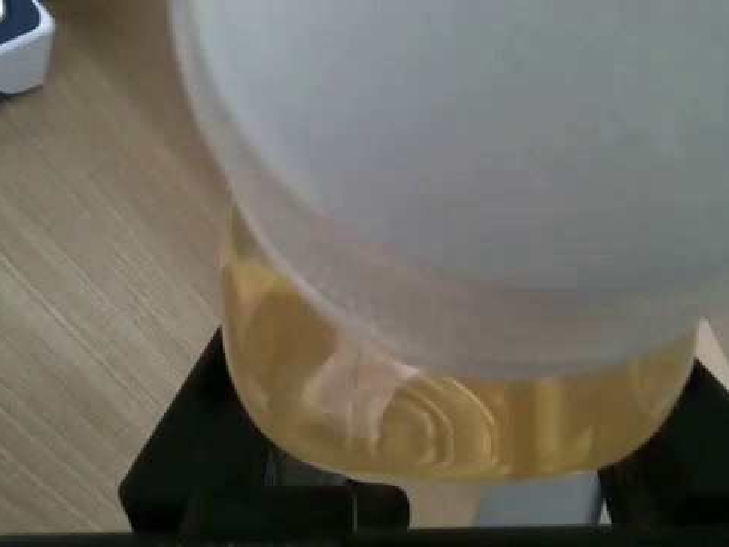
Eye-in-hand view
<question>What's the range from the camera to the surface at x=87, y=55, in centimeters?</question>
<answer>About 35.1 centimetres</answer>
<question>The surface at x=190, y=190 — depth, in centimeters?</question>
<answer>About 38.1 centimetres</answer>
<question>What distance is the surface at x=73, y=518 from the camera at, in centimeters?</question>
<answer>About 29.3 centimetres</answer>
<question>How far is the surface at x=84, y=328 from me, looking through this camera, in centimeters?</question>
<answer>About 31.6 centimetres</answer>
